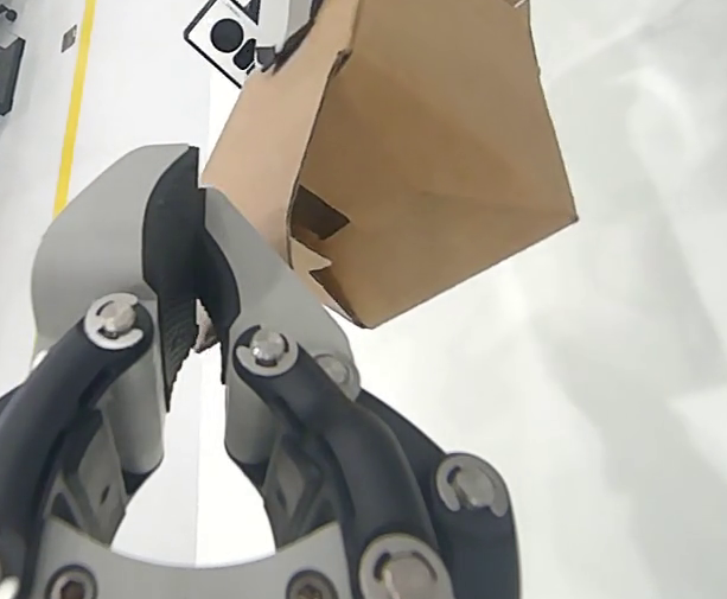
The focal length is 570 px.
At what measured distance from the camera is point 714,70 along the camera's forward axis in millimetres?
427

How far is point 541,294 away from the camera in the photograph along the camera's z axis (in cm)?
46.9

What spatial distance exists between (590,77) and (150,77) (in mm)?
1765

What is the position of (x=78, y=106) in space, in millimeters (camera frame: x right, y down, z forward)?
(-1151, -789, 2091)

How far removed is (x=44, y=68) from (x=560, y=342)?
107.14 inches

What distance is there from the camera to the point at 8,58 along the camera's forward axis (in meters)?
2.474

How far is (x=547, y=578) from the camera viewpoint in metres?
0.442

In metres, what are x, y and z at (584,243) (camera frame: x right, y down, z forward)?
(0.153, -0.042, 0.458)

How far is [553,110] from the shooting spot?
1.563ft

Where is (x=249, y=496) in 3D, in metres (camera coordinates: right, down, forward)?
(-0.107, 0.187, 0.565)

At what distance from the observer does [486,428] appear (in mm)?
475

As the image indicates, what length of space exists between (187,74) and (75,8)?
1.097 metres

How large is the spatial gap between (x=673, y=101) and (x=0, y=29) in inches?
139.47

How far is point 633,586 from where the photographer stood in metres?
0.419

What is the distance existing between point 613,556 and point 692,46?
34.0 centimetres

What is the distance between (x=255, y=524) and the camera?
0.558 m

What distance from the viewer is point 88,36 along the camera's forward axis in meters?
2.164

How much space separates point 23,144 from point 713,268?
266.1cm
